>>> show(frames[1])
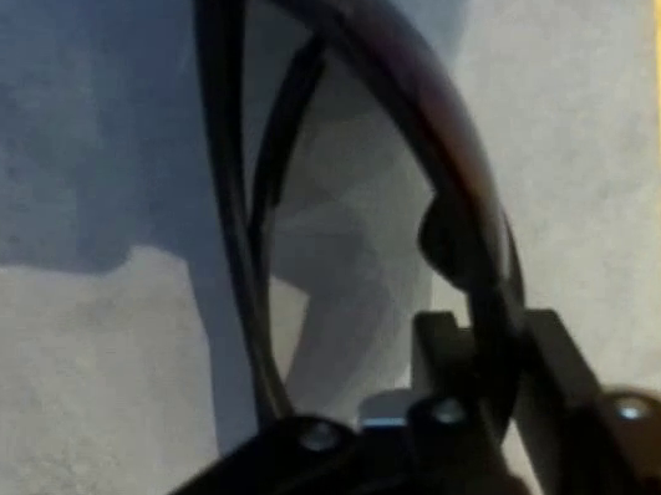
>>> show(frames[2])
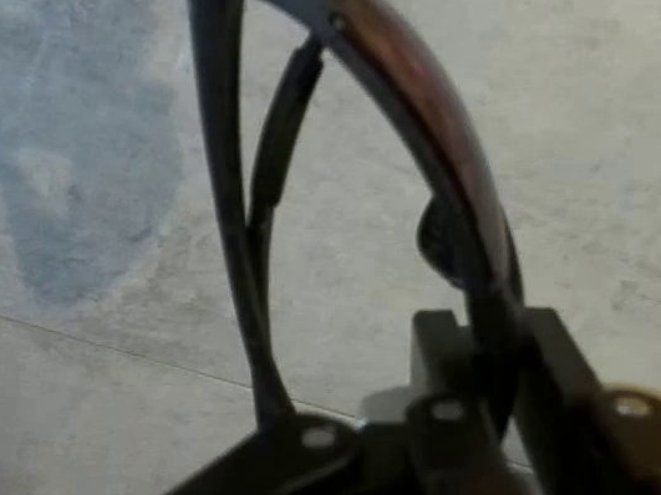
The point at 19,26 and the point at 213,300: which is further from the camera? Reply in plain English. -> The point at 213,300 is the farther one.
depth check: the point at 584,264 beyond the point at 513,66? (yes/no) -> yes
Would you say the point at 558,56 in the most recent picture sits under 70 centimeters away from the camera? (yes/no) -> yes
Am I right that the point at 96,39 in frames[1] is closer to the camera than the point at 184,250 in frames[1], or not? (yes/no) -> yes
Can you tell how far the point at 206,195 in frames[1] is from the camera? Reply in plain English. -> It's 16.8 centimeters away.
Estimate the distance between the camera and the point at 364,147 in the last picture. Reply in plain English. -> It's roughly 29.4 centimeters from the lens.
